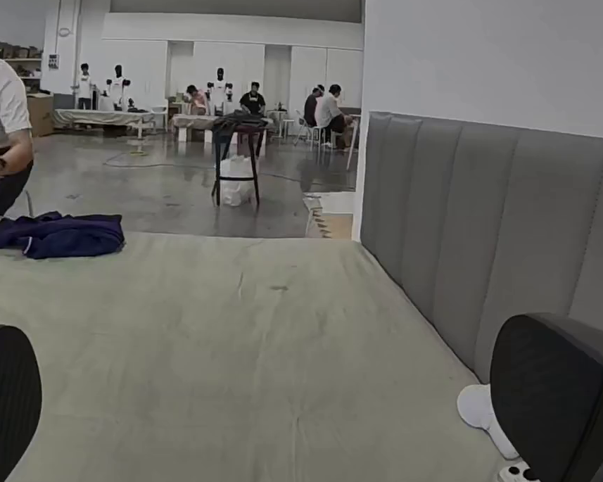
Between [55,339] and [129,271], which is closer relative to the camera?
[55,339]

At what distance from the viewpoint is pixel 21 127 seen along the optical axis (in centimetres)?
114.9

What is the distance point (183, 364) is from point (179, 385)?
0.049 meters

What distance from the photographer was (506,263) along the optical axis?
0.524 m

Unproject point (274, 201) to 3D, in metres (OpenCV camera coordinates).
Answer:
(-0.247, -0.353, 3.616)

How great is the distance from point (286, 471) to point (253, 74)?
791.4 cm

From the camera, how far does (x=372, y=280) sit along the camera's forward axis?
94.3 cm

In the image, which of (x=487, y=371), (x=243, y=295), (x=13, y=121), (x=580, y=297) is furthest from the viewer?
(x=13, y=121)

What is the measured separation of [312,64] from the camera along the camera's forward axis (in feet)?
24.420

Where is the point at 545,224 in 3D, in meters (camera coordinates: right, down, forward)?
(0.302, -0.002, 0.446)

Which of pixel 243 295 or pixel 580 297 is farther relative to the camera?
pixel 243 295

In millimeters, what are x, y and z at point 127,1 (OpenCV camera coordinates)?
(-3635, -4807, 6652)

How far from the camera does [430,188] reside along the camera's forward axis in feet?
2.429

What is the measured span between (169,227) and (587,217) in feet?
8.552

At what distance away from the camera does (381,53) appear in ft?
4.258

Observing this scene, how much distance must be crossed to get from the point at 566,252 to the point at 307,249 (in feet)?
2.480

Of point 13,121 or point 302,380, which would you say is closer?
point 302,380

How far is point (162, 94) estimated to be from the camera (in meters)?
7.309

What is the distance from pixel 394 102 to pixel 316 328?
0.805 m

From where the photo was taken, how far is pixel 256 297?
830mm

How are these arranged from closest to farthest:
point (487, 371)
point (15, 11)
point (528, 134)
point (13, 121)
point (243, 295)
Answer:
point (528, 134) → point (487, 371) → point (243, 295) → point (13, 121) → point (15, 11)

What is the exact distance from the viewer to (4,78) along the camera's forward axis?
1.088 metres

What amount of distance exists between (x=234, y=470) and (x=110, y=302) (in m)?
0.438
